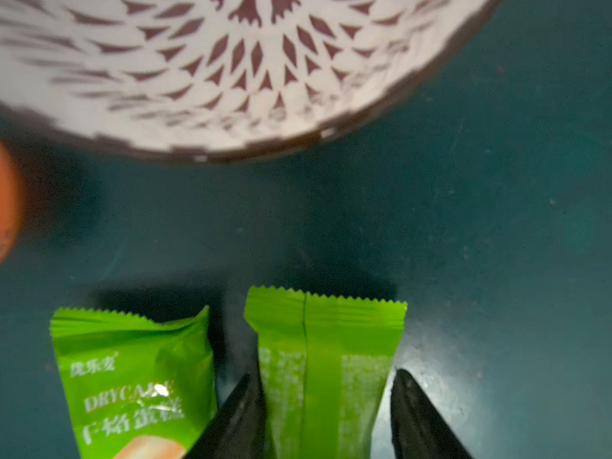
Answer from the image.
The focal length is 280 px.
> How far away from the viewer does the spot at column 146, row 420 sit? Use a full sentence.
Relative to the camera, the spot at column 146, row 420 sits at a depth of 0.096 m.
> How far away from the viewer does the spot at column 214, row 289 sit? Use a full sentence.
Relative to the camera, the spot at column 214, row 289 sits at a depth of 0.108 m.
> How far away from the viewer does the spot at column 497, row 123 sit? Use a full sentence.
Relative to the camera, the spot at column 497, row 123 sits at a depth of 0.095 m.
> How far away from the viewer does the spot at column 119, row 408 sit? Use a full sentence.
Relative to the camera, the spot at column 119, row 408 sits at a depth of 0.095 m.
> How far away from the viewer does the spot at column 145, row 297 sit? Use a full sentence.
Relative to the camera, the spot at column 145, row 297 sits at a depth of 0.110 m.
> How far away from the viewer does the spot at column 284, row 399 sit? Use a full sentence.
Relative to the camera, the spot at column 284, row 399 sits at a depth of 0.079 m.
